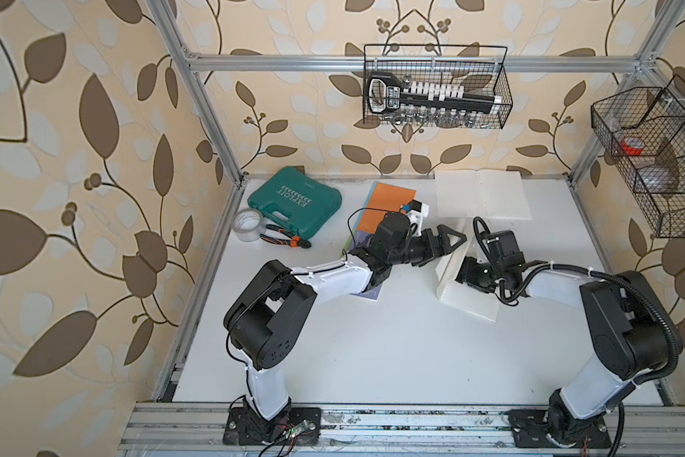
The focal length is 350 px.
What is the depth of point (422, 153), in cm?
119.5
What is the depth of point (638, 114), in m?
0.880
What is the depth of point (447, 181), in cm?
121.8
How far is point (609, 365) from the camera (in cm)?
49.8
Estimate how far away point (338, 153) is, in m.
1.192
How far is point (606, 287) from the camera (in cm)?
50.5
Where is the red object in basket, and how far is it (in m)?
(631, 145), 0.825 m
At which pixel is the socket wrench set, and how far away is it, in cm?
(405, 102), 87.3 cm
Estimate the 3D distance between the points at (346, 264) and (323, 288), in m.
0.089
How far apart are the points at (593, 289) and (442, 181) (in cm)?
73.4
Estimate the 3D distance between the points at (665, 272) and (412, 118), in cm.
73.5
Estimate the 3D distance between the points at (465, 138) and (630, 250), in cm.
57.3
